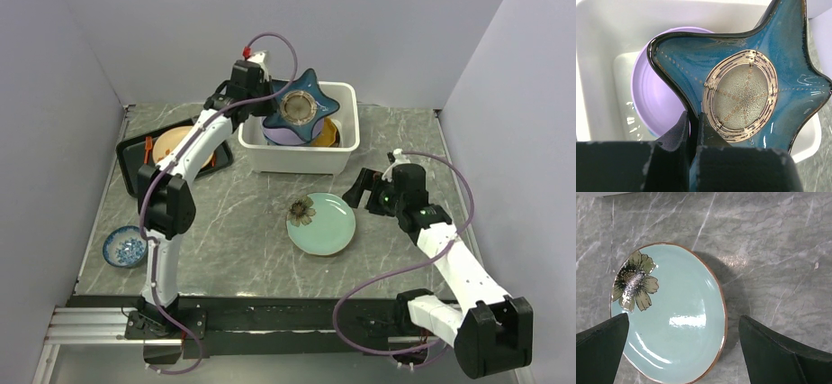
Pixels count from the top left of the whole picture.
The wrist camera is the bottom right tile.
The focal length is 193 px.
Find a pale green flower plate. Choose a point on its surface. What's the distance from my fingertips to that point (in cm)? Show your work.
Where the fingertips would meet: pixel (682, 318), depth ≈ 14.9 cm
Pale green flower plate: pixel (675, 320), depth ≈ 27.2 cm
Forward = object depth - fingertip depth = 27.2 - 14.9 = 12.3 cm
Right of the fingertips ≈ -1.3 cm
Down from the fingertips ≈ 1.8 cm
Distance = √(forward² + right² + down²) = √(12.3² + (-1.3)² + 1.8²) = 12.5 cm
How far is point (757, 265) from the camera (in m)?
0.246
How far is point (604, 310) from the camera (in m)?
0.391
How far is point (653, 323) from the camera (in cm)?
29.2
